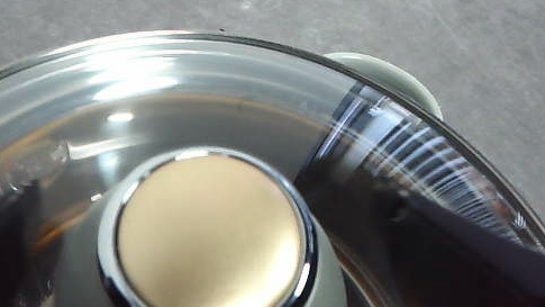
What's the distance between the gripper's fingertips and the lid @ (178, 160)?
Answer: roughly 1.8 cm
